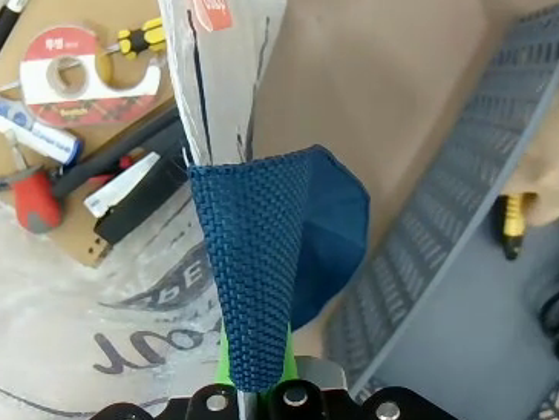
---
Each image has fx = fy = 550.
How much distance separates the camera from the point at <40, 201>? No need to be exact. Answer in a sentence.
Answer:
The camera sees the point at <40, 201> at a depth of 320 mm.
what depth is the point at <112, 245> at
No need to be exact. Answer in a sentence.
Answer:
The point at <112, 245> has a depth from the camera of 363 mm.
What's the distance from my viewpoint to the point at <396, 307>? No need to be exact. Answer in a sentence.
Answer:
The distance between the lens and the point at <396, 307> is 283 mm.
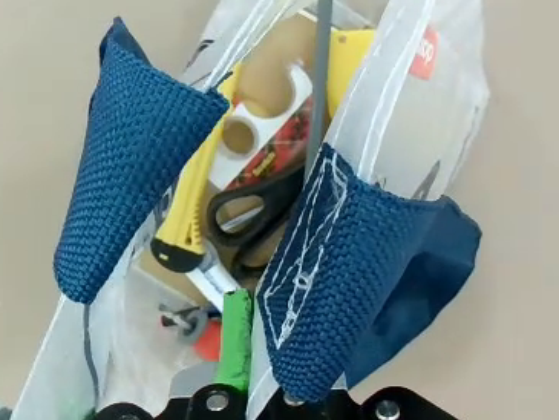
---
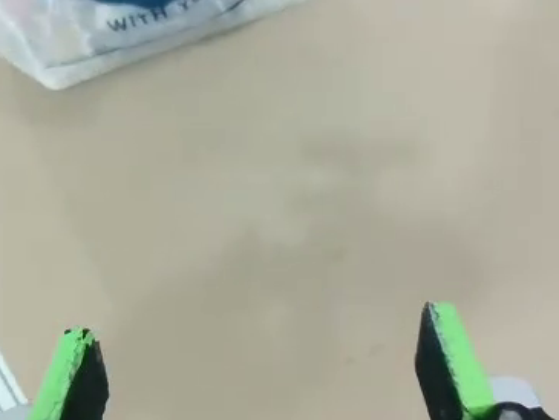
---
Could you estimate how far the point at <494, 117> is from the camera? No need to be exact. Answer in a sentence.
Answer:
Measured from the camera, the point at <494, 117> is 399 mm away.
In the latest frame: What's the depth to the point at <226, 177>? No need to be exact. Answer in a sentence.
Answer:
Measured from the camera, the point at <226, 177> is 409 mm away.
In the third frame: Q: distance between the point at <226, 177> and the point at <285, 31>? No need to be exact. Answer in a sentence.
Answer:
The straight-line distance between the point at <226, 177> and the point at <285, 31> is 119 mm.
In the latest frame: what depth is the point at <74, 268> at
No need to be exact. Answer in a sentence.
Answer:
Along the camera's viewing axis, the point at <74, 268> is 416 mm out.
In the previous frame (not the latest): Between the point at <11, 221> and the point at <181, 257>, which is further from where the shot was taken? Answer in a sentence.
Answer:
Of the point at <181, 257> and the point at <11, 221>, the one sitting further away is the point at <11, 221>.
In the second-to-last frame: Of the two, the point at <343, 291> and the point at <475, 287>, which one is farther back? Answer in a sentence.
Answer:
Between the point at <343, 291> and the point at <475, 287>, the more distant from the lens is the point at <475, 287>.
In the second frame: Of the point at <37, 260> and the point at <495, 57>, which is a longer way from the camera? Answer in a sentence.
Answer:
When the point at <37, 260> and the point at <495, 57> are compared by camera distance, the farther is the point at <37, 260>.
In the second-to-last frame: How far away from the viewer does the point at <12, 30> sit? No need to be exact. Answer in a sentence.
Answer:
The distance from the camera to the point at <12, 30> is 359 mm.
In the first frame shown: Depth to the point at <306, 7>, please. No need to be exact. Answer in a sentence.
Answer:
Measured from the camera, the point at <306, 7> is 341 mm away.
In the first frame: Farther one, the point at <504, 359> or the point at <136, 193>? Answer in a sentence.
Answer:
Comparing how far the point at <504, 359> and the point at <136, 193> are from the camera, the farther is the point at <504, 359>.
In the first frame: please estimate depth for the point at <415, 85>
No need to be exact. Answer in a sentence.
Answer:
The point at <415, 85> sits 354 mm from the camera.
